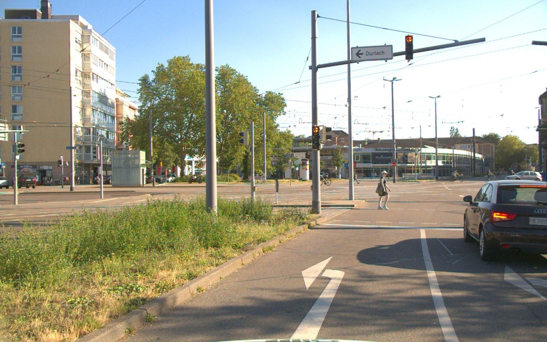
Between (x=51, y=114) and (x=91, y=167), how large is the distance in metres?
10.6

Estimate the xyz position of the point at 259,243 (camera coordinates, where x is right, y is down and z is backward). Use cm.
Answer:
(-36, 138, -890)

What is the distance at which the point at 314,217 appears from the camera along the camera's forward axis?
14.0 m

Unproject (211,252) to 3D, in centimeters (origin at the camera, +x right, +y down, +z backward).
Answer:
(-118, 141, -812)

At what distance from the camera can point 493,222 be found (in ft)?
26.4

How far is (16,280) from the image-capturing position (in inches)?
243

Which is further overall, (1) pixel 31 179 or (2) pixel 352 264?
(1) pixel 31 179

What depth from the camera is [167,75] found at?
74473 millimetres

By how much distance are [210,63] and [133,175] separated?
4678 centimetres

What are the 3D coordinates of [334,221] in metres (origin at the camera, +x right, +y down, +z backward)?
(1.80, 1.60, -14.60)

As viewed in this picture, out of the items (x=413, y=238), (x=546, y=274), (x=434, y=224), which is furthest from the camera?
(x=434, y=224)

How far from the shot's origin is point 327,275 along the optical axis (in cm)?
676

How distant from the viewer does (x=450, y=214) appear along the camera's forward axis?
1747 cm

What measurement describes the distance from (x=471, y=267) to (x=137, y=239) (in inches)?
222

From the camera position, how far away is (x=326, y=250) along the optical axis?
357 inches

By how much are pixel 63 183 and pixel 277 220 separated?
49.3m

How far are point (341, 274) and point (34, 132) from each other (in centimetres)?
6983

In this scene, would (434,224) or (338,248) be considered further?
(434,224)

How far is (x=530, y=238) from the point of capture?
763cm

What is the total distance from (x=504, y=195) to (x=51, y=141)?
69.0 m

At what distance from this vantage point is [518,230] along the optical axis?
770 cm

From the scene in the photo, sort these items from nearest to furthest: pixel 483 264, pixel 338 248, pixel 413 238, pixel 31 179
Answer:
pixel 483 264
pixel 338 248
pixel 413 238
pixel 31 179

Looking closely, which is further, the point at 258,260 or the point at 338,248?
the point at 338,248
